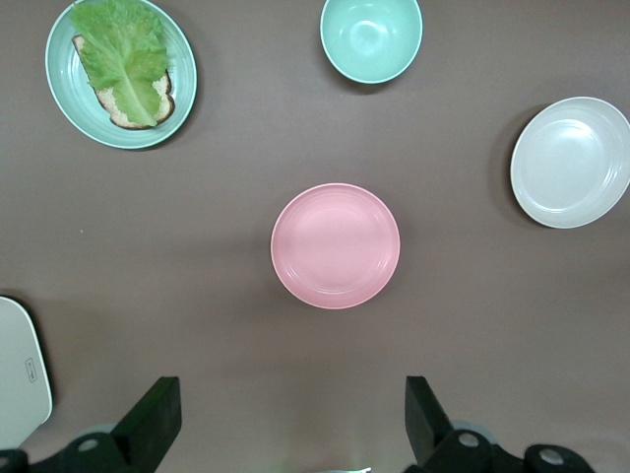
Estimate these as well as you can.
[request] Does a 400mm opening suffice to grasp the pink plate at column 336, row 238 across its width? Return a boolean.
[reply] true
[request] In three-dimensional space, how far apart are the pink plate at column 336, row 238 and the blue plate at column 370, row 36? Reply in plain English.
[reply] I get 295mm.
